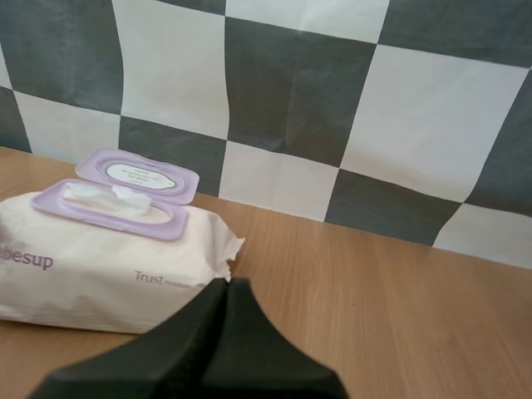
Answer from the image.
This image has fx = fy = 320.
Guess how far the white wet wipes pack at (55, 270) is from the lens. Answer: 229 mm
